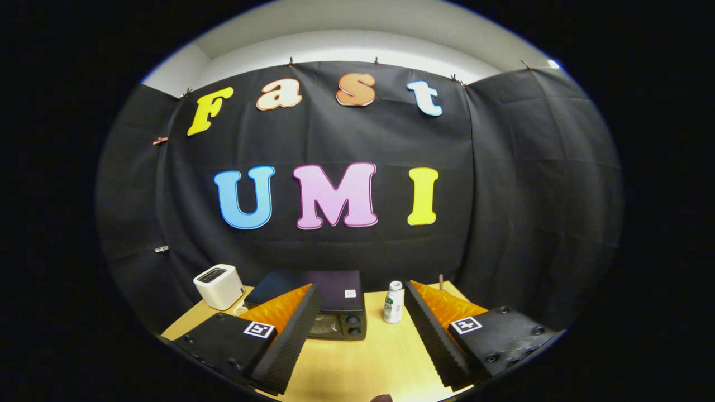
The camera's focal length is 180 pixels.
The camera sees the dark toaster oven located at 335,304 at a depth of 40 cm.
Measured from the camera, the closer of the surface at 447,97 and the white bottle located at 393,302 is the white bottle located at 393,302.
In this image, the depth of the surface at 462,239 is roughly 94 cm.
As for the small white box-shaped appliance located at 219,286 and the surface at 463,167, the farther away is the surface at 463,167.
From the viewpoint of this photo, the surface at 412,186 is 88 cm away.
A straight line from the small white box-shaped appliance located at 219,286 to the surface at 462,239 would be 123 cm long.
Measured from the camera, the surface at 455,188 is 91 cm away.
